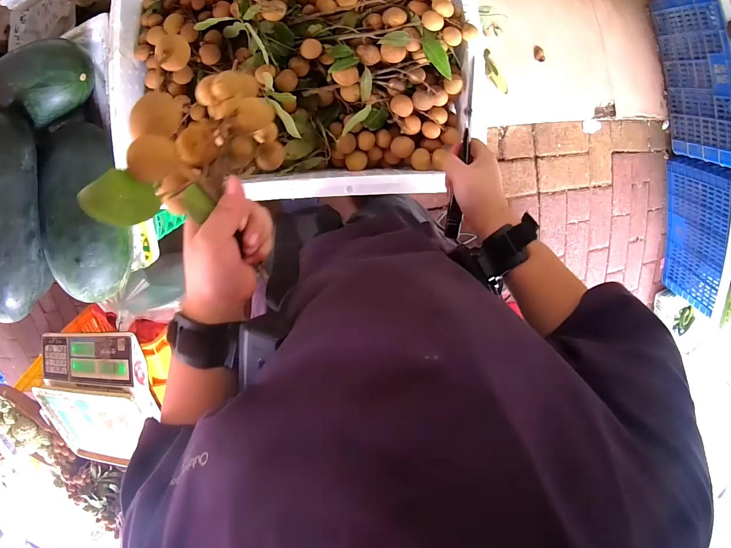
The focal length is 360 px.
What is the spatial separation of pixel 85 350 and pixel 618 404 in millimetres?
794

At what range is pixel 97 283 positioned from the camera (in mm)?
400

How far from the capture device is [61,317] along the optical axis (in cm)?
98.8

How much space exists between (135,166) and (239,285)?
0.384ft

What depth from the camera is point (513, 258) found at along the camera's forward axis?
29.5 centimetres

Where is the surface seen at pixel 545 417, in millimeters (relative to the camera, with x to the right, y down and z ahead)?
(78, 61, 130)

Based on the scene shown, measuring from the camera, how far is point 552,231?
3.510ft

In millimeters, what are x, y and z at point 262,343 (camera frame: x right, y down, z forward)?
(-66, 46, 222)

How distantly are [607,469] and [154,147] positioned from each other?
246mm

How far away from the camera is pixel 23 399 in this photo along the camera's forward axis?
2.319 ft

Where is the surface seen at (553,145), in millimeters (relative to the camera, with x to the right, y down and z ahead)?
(589, -381, 937)

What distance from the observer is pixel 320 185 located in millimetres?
443

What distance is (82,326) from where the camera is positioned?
0.691 m

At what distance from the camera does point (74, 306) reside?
1.010m

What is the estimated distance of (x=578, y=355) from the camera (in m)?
0.200
